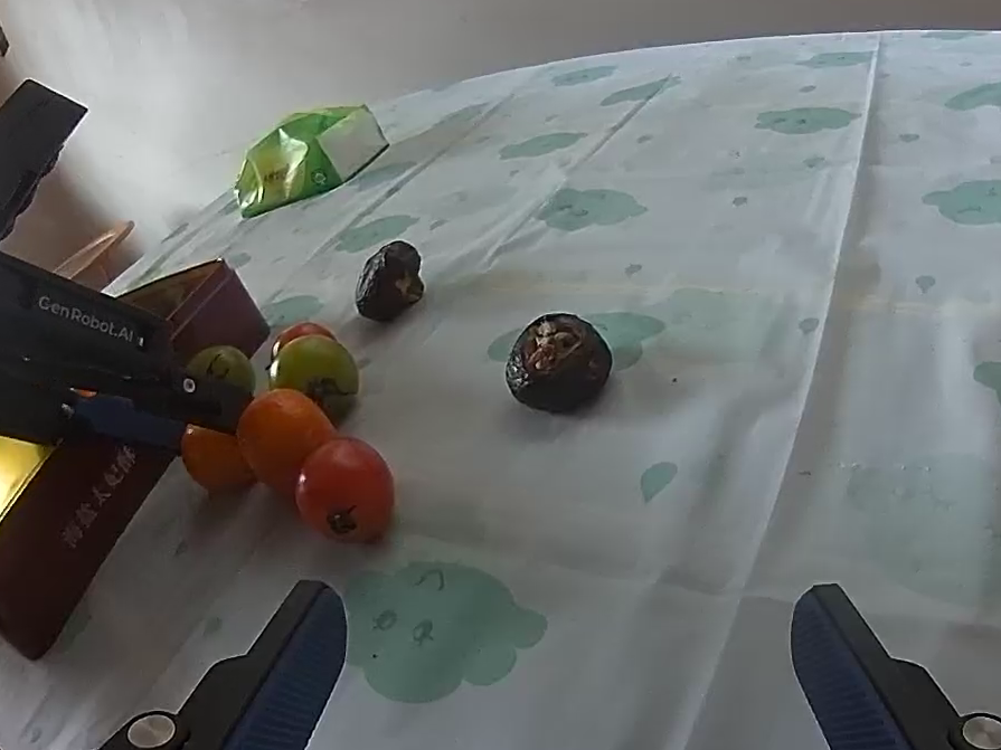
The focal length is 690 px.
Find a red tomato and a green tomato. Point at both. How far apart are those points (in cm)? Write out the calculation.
Red tomato: at (341, 487), depth ~ 20.0 cm
Green tomato: at (317, 367), depth ~ 25.8 cm
Offset in the image plane ~ 5.0 cm
Depth offset = 25.8 - 20.0 = 5.8 cm
Straight-line distance = sqrt(offset in the image plane**2 + depth offset**2) = sqrt(5.0**2 + 5.8**2) = 7.7 cm
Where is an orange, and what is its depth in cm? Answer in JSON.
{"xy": [285, 427], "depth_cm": 22.0}
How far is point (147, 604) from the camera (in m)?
0.22
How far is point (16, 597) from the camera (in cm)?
21.3
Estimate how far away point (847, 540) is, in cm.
15.7
